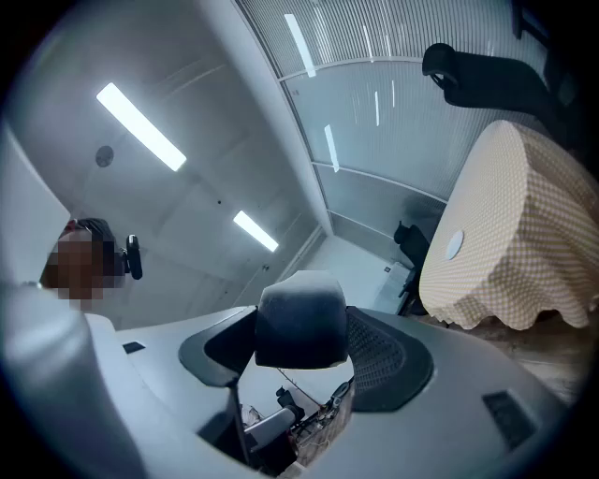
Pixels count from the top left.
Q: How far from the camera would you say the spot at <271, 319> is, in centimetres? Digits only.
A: 8.6
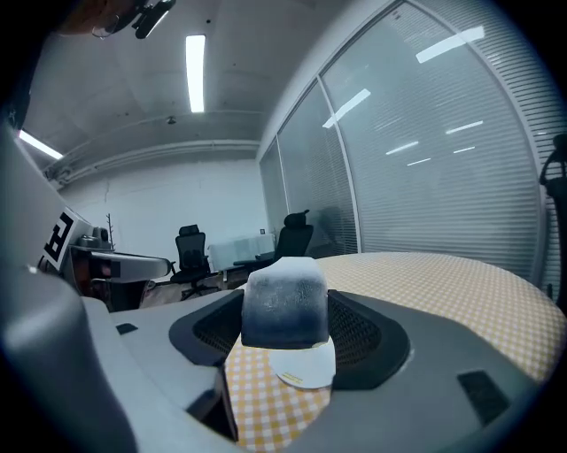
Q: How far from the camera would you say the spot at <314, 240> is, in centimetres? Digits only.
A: 144.6
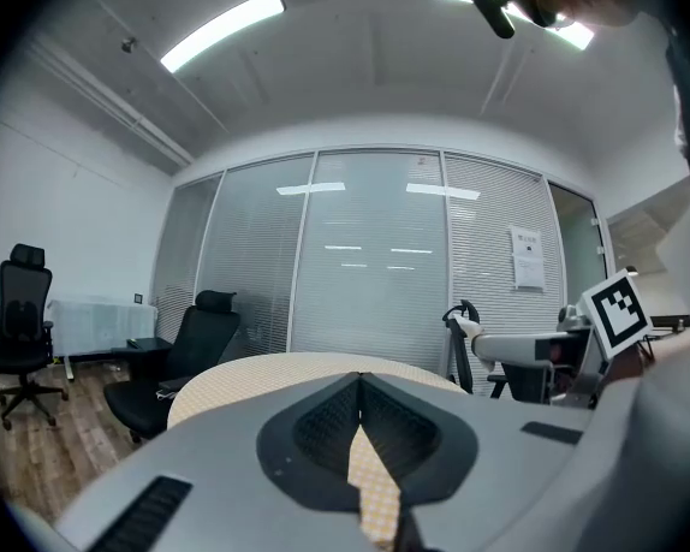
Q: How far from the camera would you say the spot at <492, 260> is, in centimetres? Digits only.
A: 107.0
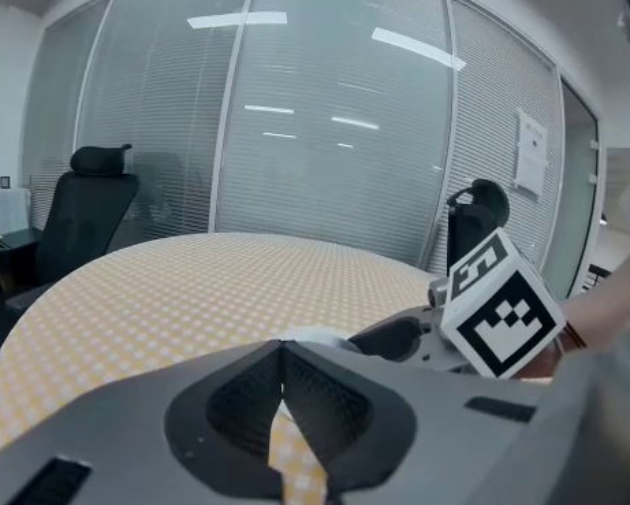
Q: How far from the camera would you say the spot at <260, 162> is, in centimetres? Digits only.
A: 84.8
